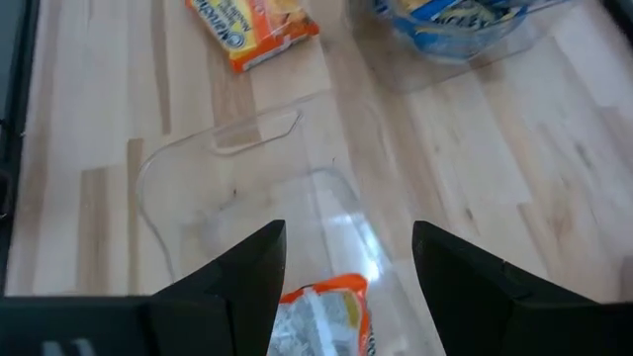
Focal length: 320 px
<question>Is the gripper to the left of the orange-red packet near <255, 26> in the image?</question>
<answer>no</answer>
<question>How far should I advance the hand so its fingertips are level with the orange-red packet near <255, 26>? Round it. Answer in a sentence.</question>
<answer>Along the gripper's pointing direction, the orange-red packet near <255, 26> lies ahead of the fingertips by 0.31 meters.</answer>
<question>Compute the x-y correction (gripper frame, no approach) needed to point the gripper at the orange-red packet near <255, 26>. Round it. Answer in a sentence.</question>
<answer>To center the orange-red packet near <255, 26> on the tool axis, the gripper moves 0.09 meters to the left and 0.09 meters up.</answer>
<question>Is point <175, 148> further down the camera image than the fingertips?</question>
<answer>No.</answer>
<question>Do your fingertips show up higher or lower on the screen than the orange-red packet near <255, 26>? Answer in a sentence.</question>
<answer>In the image, the fingertips appear lower than the orange-red packet near <255, 26>.</answer>
